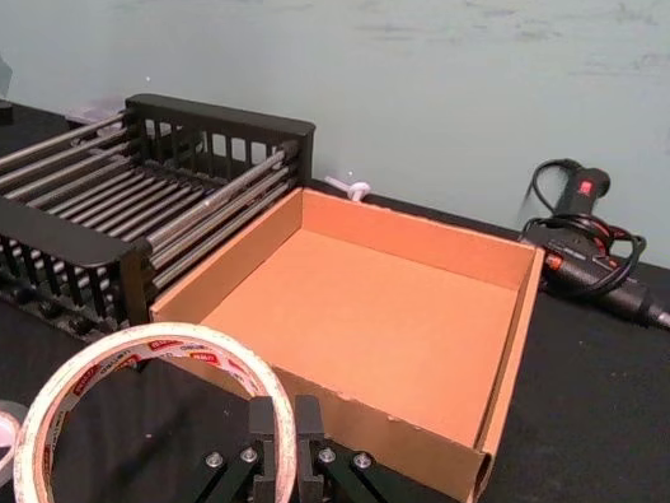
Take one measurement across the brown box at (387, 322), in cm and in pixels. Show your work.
Physical span ≈ 20.3 cm
Endpoints: (224, 245), (513, 381)
Apparent span = √((513 − 224)² + (381 − 245)²) = 319 px
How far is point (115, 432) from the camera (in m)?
0.277
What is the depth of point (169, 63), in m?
0.615
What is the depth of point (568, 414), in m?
0.284
